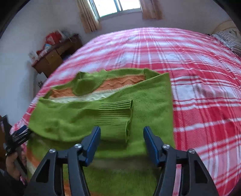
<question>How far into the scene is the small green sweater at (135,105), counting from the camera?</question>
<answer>15.7 cm</answer>
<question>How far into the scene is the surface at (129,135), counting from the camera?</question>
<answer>12.6 cm</answer>
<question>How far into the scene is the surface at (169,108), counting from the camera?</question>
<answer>13.4 cm</answer>
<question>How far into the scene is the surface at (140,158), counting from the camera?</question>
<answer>10.7 cm</answer>
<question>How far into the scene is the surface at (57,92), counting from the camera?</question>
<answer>28.1 cm</answer>
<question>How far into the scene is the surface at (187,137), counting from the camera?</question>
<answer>11.0 cm</answer>
